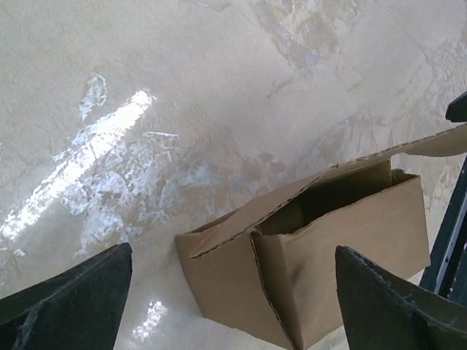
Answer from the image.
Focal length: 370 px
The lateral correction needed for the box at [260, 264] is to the right.
